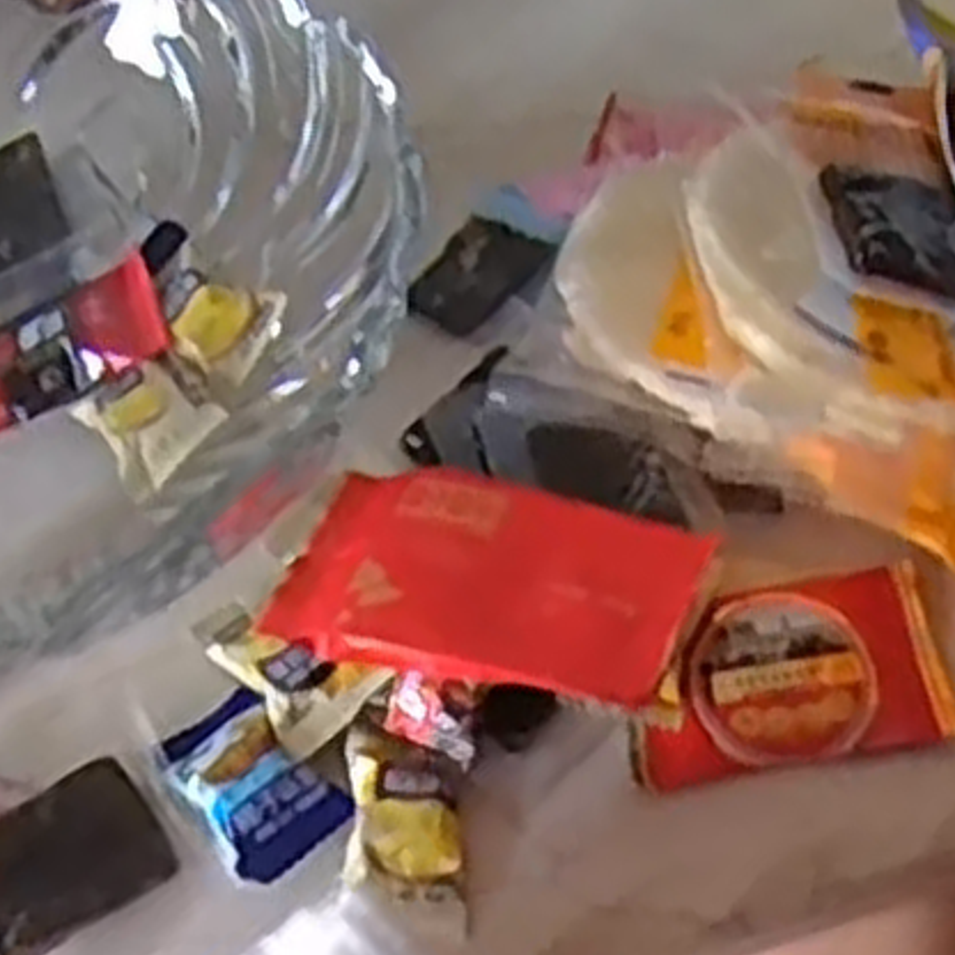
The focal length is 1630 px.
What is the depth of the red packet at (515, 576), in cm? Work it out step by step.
Edges: (303, 551), (691, 618)
True size ≈ 9.6 cm
Size in pixels = √((691 − 303)² + (618 − 551)²) = 394 px
Depth = focal length × true size ÷ size in pixels = 1630 × 9.6 ÷ 394 = 39.7 cm
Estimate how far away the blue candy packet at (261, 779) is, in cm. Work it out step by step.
Edges: (198, 722), (308, 858)
True size ≈ 4.1 cm
Size in pixels = √((308 − 198)² + (858 − 722)²) = 175 px
Depth = focal length × true size ÷ size in pixels = 1630 × 4.1 ÷ 175 = 38.2 cm
